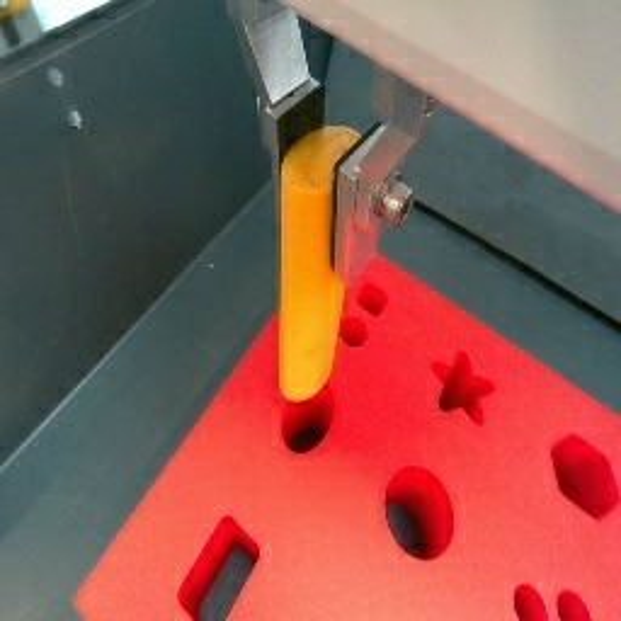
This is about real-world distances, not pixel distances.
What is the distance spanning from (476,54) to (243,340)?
0.809ft

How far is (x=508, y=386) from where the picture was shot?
0.227 metres

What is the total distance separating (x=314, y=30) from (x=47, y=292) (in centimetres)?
29.8

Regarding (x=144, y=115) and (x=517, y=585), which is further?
(x=144, y=115)

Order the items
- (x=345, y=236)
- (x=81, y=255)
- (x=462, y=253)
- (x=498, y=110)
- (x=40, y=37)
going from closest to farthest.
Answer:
(x=498, y=110) < (x=345, y=236) < (x=40, y=37) < (x=81, y=255) < (x=462, y=253)

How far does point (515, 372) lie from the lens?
23.1 cm

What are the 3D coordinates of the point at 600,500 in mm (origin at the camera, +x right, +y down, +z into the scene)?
(163, 79, 206)

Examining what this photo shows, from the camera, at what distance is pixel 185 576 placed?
174 mm

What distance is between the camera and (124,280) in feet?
0.926

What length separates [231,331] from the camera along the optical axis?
29.8cm

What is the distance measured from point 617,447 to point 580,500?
3.0 cm

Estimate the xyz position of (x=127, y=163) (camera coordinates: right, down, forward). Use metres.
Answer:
(-0.123, -0.077, 0.263)

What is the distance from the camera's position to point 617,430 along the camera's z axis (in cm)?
21.5

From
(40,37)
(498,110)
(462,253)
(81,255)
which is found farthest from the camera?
(462,253)

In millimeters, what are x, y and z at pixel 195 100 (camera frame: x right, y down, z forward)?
(-84, -123, 294)

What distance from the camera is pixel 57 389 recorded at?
0.853ft

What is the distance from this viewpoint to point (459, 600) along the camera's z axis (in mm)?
174

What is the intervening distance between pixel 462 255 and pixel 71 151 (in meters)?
0.312

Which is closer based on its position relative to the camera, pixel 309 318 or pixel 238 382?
pixel 309 318

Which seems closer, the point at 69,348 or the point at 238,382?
the point at 238,382

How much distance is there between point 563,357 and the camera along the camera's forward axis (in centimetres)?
29.7

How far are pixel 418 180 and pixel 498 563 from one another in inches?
10.36

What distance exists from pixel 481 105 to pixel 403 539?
20.3 centimetres
